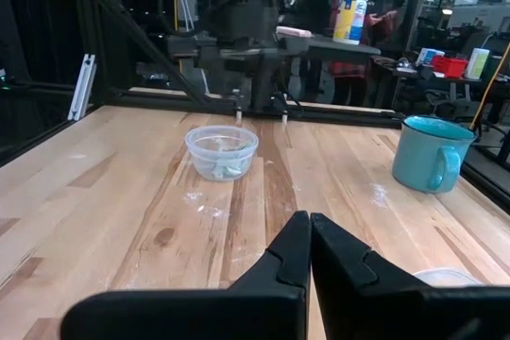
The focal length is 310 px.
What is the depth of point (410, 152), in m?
0.475
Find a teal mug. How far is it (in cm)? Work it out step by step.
Location: (434, 143)
Opposite edges: (399, 146), (461, 163)
Apparent size = sqrt((461 - 399)^2 + (163 - 146)^2) = 64 px
Real size: about 9.2 cm
Distance = focal length * real size / apparent size = 310 * 9.2 / 64 = 44.6 cm
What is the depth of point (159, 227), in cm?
34.3
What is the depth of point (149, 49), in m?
0.683
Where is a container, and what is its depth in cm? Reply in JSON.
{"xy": [220, 144], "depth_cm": 50.3}
